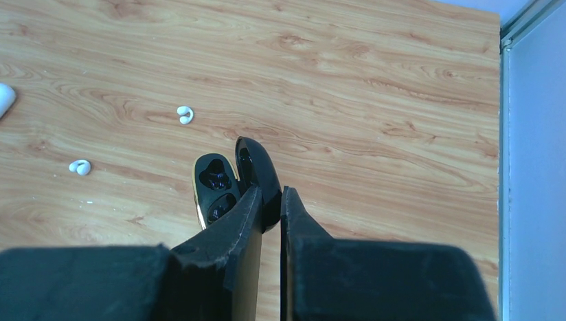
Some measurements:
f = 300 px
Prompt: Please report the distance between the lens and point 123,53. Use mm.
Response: 490

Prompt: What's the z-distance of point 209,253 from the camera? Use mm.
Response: 70

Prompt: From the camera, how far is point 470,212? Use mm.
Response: 431

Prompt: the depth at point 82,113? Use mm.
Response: 455

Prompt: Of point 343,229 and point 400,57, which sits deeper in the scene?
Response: point 400,57

